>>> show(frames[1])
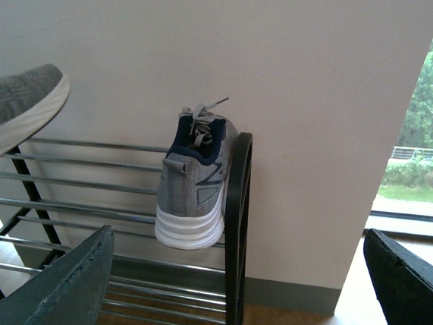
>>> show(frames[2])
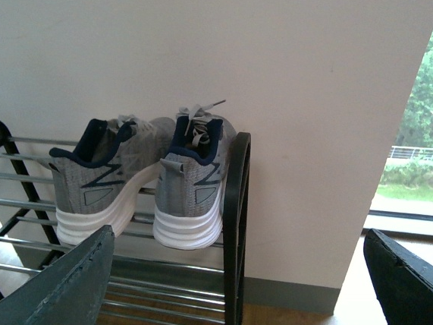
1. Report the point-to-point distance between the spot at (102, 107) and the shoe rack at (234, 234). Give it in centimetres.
~36.7 cm
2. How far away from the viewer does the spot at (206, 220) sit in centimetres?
Close to 32.9 cm.
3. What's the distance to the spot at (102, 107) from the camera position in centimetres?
Around 57.5 cm.
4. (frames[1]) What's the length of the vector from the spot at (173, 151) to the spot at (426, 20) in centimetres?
~40.4 cm
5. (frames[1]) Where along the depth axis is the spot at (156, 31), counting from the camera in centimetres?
It's about 48.5 cm away.
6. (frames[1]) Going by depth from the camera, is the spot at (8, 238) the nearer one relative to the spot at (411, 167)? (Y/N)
Y
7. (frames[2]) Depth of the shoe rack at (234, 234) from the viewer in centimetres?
That's 37.6 cm.
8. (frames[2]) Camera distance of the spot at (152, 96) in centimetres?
Somewhere near 54.6 cm.
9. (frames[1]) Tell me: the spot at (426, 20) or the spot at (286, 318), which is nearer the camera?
The closer one is the spot at (426, 20).
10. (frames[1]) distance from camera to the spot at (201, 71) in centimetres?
Estimated at 50.7 cm.
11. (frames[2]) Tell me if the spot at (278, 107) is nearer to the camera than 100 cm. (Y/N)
Y
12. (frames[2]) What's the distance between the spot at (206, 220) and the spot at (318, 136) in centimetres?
Straight line: 30.5 cm.
